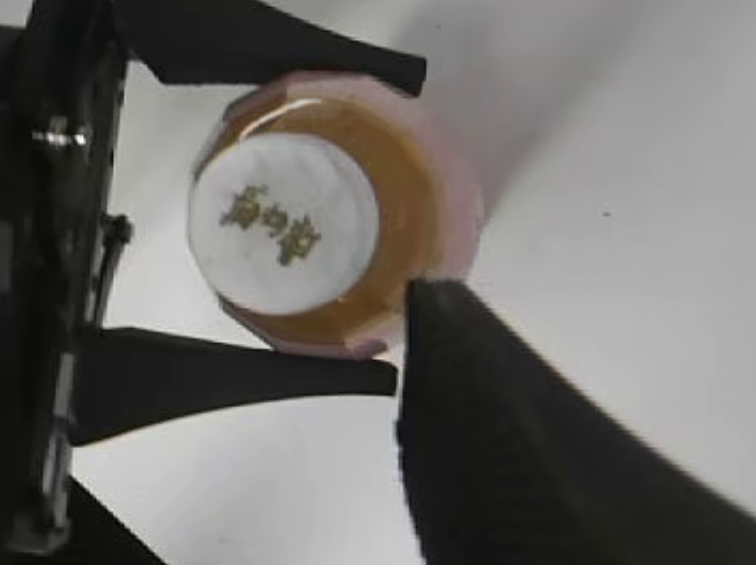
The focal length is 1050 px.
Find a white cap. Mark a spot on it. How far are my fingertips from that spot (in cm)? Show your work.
Where the fingertips would meet: at (213, 364), depth ≈ 12.1 cm
White cap: at (283, 204), depth ≈ 16.8 cm
Forward = object depth - fingertip depth = 16.8 - 12.1 = 4.7 cm
Right of the fingertips ≈ 1.1 cm
Down from the fingertips ≈ -1.6 cm
Distance = √(forward² + right² + down²) = √(4.7² + 1.1² + (-1.6)²) = 5.1 cm
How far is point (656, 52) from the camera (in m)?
0.362
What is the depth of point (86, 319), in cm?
24.8
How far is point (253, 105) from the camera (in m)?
0.223
